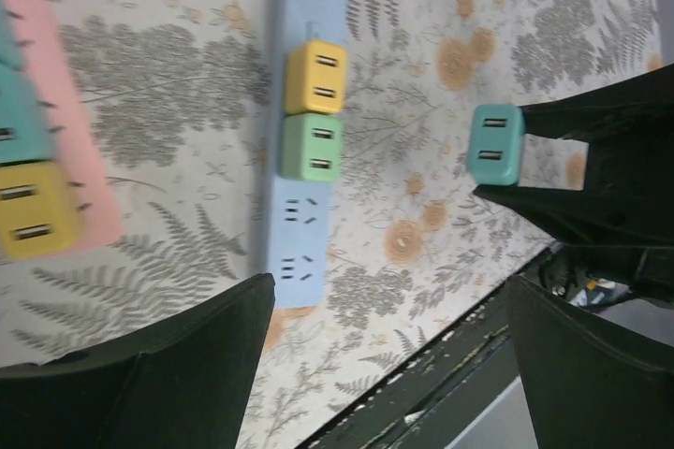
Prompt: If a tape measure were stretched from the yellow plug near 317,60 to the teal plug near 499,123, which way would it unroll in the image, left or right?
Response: right

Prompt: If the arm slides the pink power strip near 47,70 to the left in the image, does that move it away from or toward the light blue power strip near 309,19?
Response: away from

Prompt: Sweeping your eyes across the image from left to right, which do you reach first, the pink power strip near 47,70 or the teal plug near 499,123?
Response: the pink power strip

